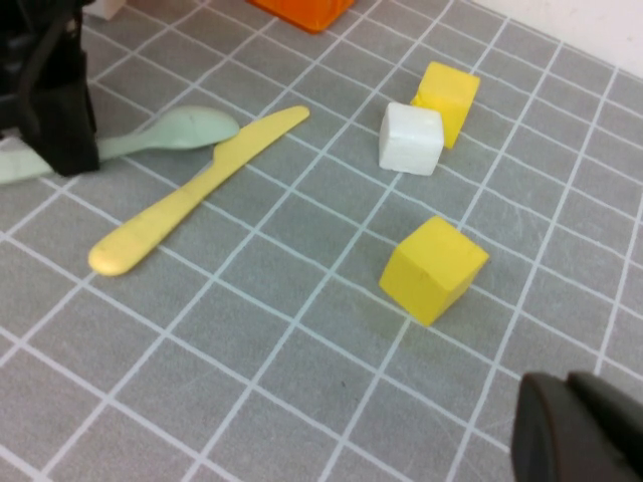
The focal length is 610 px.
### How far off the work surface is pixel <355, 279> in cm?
0.0

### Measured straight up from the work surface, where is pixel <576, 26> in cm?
1.6

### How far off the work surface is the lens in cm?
26.5

